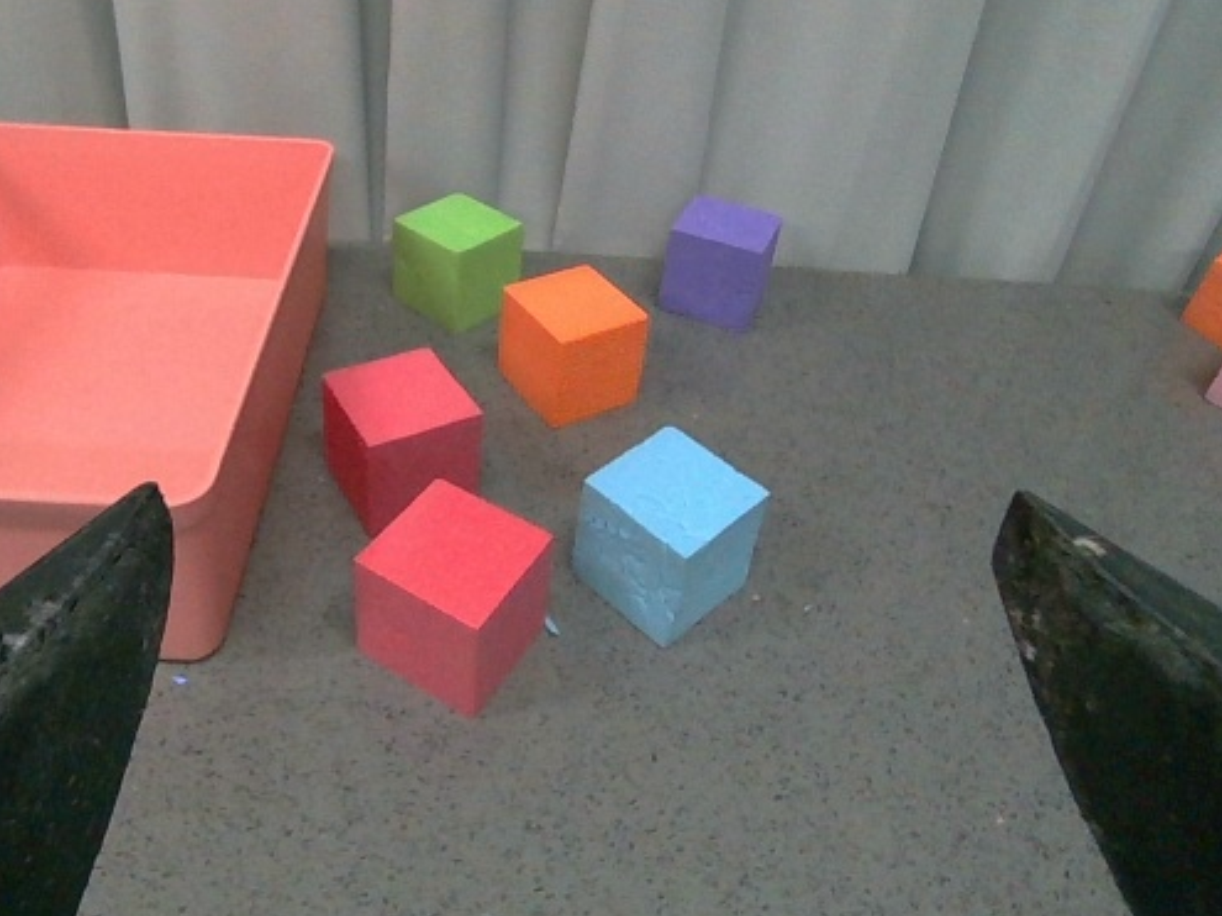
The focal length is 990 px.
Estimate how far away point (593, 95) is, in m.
0.651
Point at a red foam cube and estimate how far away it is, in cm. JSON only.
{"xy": [450, 593], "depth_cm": 37.7}
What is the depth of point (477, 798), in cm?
37.0
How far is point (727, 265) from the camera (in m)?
0.636
